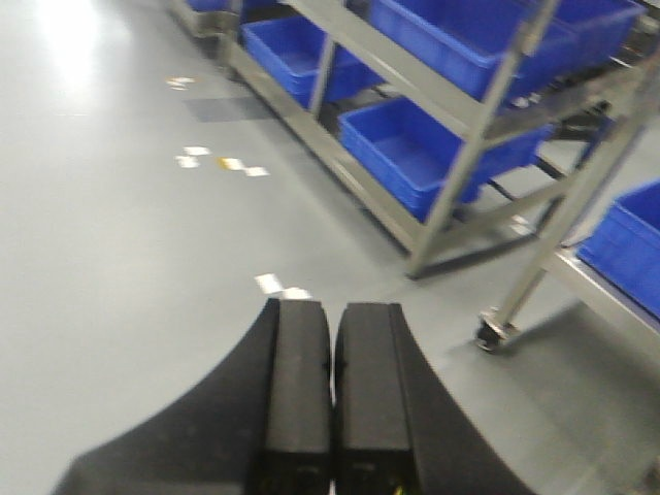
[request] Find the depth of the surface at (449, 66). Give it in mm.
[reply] 1253 mm
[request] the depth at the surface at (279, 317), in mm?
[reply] 115 mm
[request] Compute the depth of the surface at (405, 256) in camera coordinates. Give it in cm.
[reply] 170.3 cm
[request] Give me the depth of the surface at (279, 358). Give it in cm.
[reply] 10.1 cm
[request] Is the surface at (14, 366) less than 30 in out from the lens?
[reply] no
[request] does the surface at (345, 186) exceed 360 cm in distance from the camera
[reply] no
